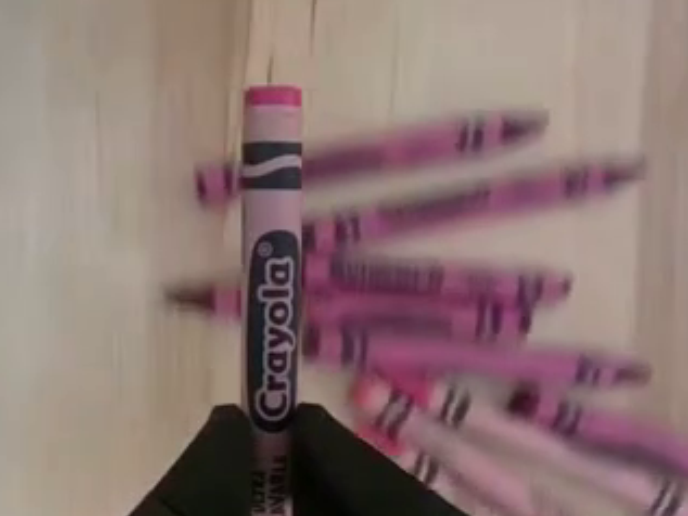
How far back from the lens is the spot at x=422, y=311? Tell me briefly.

About 18.1cm from the camera.

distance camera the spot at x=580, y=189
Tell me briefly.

Depth: 19.9cm.

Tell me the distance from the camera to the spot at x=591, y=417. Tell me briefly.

About 19.0cm.

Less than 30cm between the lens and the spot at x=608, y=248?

yes

